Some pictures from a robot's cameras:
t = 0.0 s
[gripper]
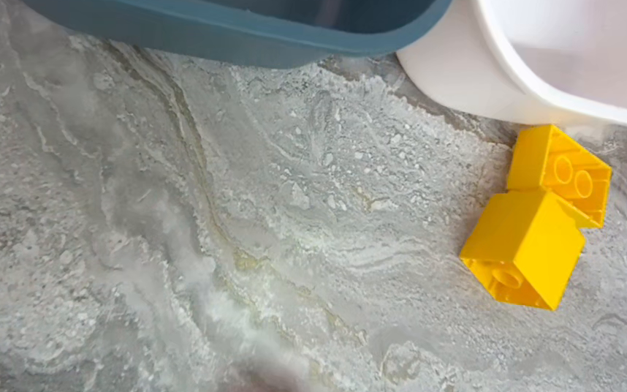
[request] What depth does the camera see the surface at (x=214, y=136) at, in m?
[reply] 0.188 metres.
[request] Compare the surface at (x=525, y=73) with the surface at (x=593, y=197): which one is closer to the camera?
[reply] The surface at (x=525, y=73).
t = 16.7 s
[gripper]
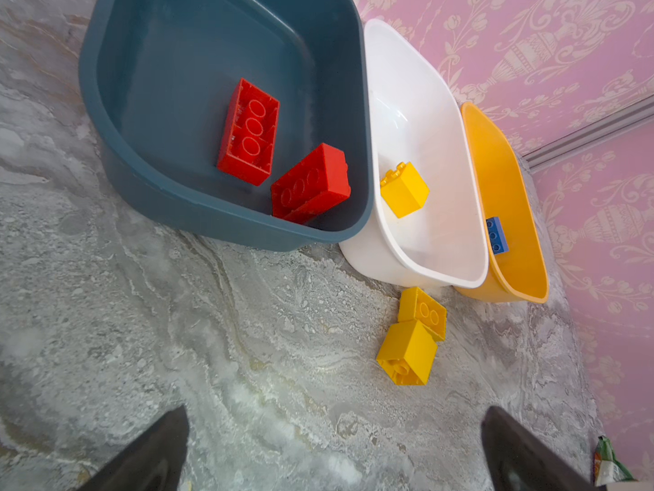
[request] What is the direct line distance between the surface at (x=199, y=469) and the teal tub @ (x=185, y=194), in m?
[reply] 0.135 metres.
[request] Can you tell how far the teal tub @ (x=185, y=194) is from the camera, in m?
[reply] 0.133 metres.
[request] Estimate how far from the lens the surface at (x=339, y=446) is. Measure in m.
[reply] 0.216 metres.
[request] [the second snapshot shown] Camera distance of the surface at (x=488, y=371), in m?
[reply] 0.368 metres.
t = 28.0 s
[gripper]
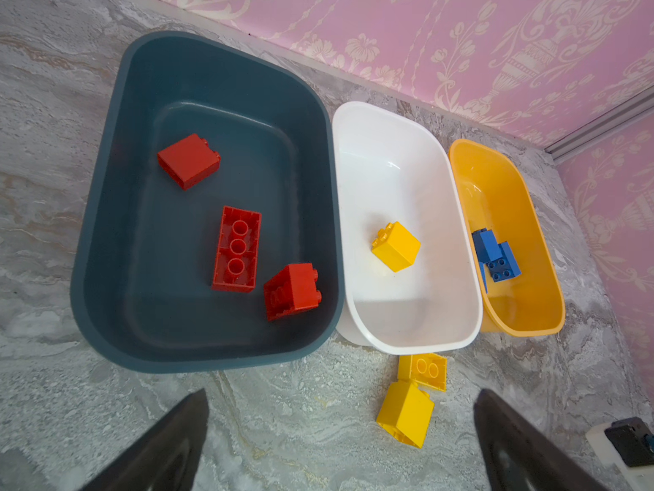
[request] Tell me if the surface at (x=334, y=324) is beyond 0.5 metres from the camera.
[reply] No.
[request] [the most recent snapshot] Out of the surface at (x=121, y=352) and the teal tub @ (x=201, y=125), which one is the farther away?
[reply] The teal tub @ (x=201, y=125).
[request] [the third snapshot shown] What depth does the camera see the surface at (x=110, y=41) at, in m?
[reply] 0.279 metres.
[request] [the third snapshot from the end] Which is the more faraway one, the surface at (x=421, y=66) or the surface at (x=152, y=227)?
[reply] The surface at (x=421, y=66).
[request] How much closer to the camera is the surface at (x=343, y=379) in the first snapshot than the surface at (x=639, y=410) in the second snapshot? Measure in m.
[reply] 0.360 metres.
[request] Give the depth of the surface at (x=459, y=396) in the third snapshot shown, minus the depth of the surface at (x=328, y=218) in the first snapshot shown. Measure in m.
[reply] 0.107 metres.
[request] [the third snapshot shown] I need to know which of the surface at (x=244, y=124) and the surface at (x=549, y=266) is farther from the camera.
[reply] The surface at (x=549, y=266).
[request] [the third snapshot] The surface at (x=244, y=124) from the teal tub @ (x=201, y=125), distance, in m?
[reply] 0.041 metres.
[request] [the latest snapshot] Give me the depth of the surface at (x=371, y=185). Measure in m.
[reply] 0.360 metres.
